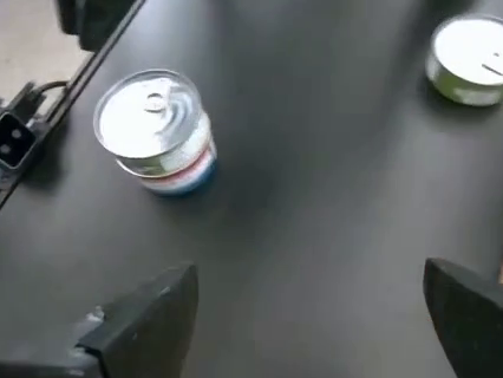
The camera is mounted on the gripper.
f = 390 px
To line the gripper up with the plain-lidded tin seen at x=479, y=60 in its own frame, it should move 0.182 meters right and 0.062 meters up.
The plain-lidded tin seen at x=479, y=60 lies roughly 0.345 meters from the fingertips.
